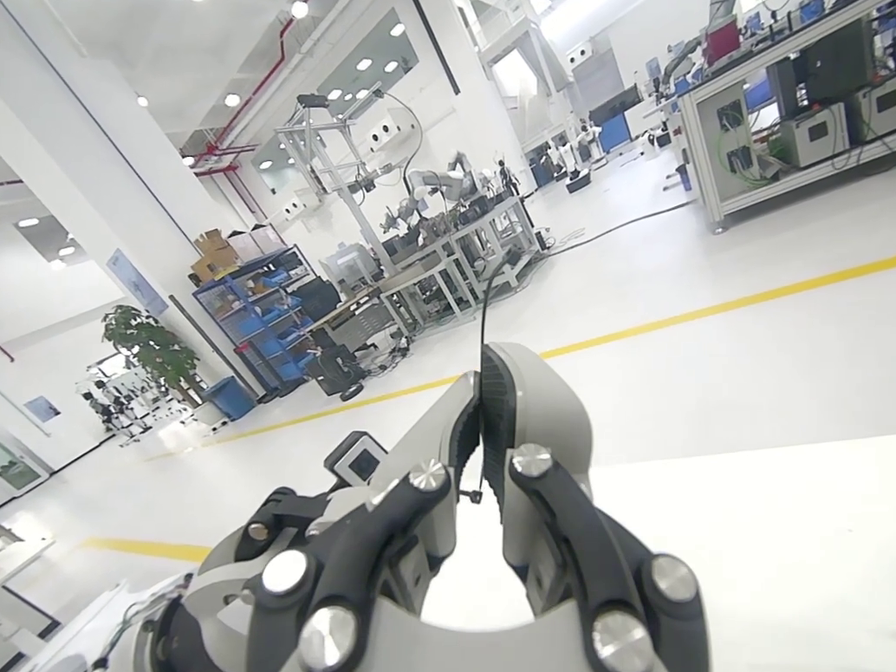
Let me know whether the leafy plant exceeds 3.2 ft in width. No
